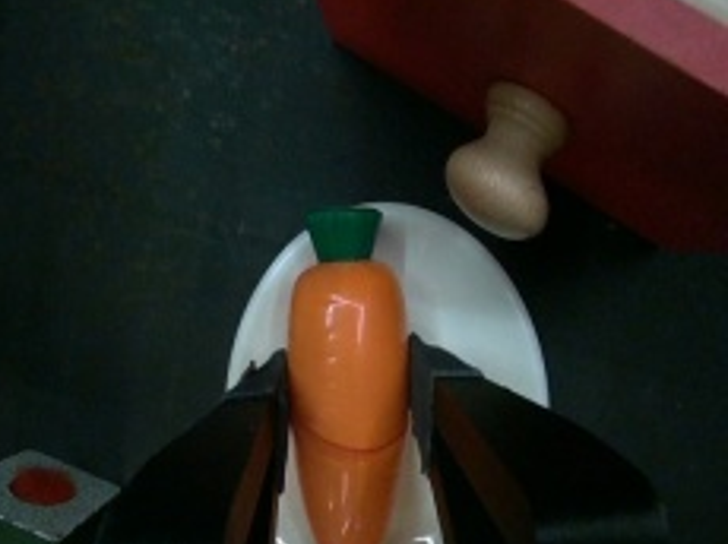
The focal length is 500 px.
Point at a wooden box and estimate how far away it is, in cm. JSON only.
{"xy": [549, 39], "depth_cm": 7.5}
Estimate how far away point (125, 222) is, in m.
0.166
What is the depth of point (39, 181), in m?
0.170
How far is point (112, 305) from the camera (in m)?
0.167
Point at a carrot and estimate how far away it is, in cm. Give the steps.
Position in the image: (349, 400)
Edge pixels: (292, 395), (406, 395)
Span in the image = 406 - 292 = 114 px
Actual span ≈ 3.0 cm
Distance from the camera = focal length * actual span / span in the image = 500 * 3.0 / 114 = 13.2 cm
